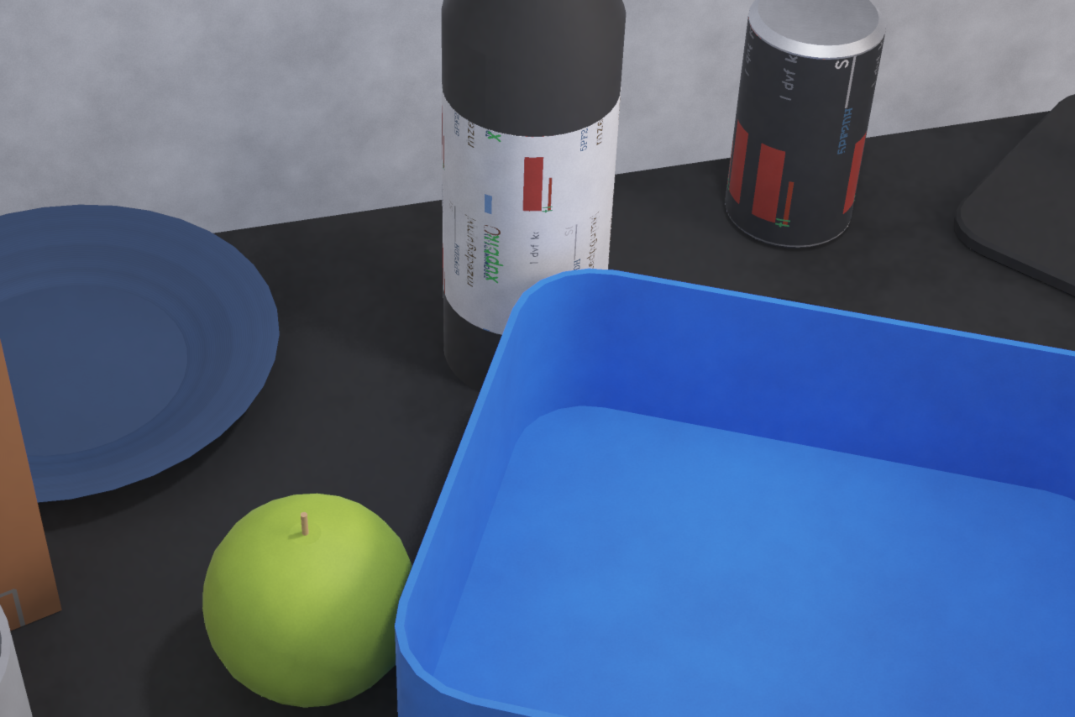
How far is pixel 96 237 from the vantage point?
0.905 metres

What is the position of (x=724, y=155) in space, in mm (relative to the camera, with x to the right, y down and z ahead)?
(132, -143, 1287)

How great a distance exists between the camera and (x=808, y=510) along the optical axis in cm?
79.9

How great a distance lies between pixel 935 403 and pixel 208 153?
55.6 centimetres

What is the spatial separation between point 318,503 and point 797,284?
1.049 feet

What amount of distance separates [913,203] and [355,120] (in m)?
0.389

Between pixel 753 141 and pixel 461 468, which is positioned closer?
pixel 461 468

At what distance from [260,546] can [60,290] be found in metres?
0.267

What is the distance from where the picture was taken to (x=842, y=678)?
0.731 m

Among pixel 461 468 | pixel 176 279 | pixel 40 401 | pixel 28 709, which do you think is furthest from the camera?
pixel 176 279

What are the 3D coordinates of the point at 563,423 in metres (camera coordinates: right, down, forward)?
(0.012, 0.030, 0.834)

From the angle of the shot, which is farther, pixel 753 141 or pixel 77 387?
pixel 753 141

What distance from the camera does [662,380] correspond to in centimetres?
82.3

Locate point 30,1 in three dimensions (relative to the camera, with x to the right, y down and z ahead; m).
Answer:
(-0.295, -0.208, 1.063)

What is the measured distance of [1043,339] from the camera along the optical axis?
891 millimetres

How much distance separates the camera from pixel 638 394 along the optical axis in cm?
83.2

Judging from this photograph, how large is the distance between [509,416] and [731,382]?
4.00 inches

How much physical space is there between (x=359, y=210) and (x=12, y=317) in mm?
389

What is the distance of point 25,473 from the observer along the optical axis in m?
0.692

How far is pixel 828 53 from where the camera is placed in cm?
85.5

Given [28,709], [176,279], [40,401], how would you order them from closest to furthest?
[28,709], [40,401], [176,279]

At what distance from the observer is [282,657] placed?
671 mm

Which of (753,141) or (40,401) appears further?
(753,141)
